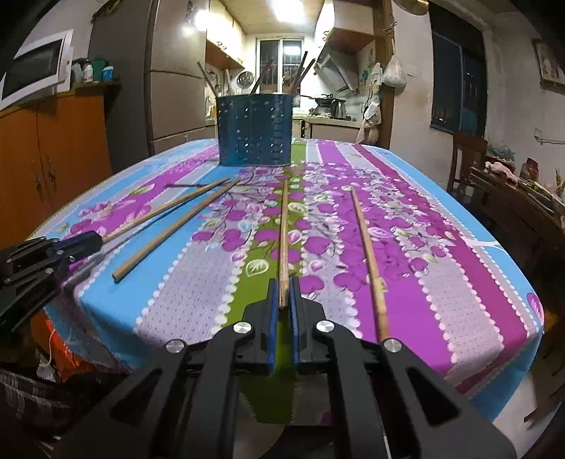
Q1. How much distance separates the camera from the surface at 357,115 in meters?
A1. 2.01 m

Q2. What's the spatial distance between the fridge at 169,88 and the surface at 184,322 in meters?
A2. 1.16 m

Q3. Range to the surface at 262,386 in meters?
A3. 0.09 m

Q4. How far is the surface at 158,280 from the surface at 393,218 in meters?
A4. 0.25 m

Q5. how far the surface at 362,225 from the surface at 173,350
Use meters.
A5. 0.20 m

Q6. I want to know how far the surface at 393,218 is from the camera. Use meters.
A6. 0.24 m

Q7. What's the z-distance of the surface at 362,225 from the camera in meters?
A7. 0.21 m

